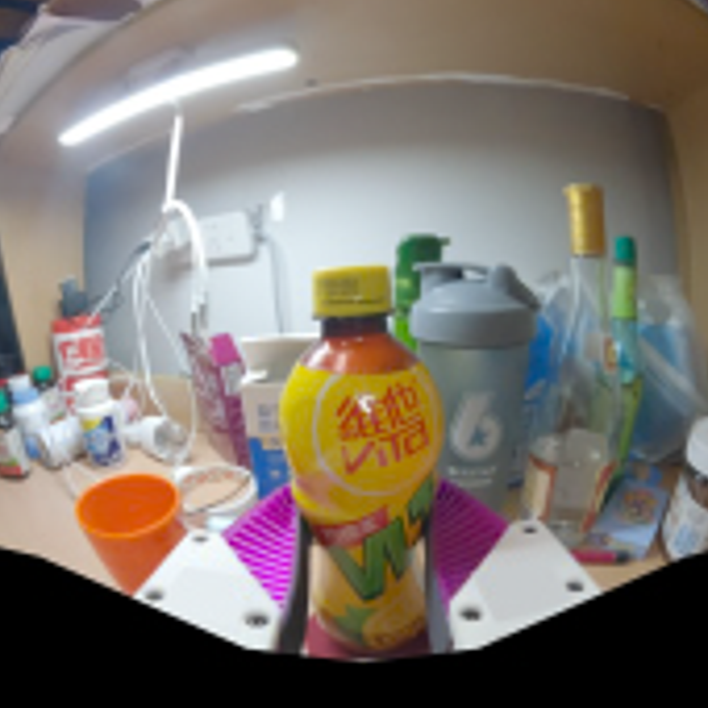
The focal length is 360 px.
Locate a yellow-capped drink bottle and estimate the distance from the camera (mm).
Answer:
[360,451], 99 mm

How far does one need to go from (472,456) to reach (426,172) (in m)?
0.433

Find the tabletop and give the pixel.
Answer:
[22, 526]

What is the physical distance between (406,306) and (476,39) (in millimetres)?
292

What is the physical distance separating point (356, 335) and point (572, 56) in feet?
1.341

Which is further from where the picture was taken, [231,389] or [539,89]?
[539,89]

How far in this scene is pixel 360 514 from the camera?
0.107 m

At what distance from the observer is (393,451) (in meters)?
0.100

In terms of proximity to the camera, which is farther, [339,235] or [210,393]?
[339,235]

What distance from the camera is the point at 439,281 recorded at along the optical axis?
0.240m

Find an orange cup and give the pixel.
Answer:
(135, 526)

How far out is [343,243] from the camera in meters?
0.540

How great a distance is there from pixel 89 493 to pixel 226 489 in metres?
0.189

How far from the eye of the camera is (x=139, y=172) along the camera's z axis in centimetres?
57.6

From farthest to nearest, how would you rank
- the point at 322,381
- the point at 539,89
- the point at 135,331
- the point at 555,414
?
the point at 135,331 → the point at 539,89 → the point at 555,414 → the point at 322,381

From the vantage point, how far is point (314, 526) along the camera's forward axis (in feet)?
0.386

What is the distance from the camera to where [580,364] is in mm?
212

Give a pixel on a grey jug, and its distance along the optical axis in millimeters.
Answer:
(472, 389), 220 millimeters

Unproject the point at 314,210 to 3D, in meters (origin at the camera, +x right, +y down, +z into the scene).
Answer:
(-0.063, -0.224, 0.537)

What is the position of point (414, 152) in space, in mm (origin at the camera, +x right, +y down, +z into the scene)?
(91, -308, 491)

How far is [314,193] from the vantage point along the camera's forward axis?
0.532m
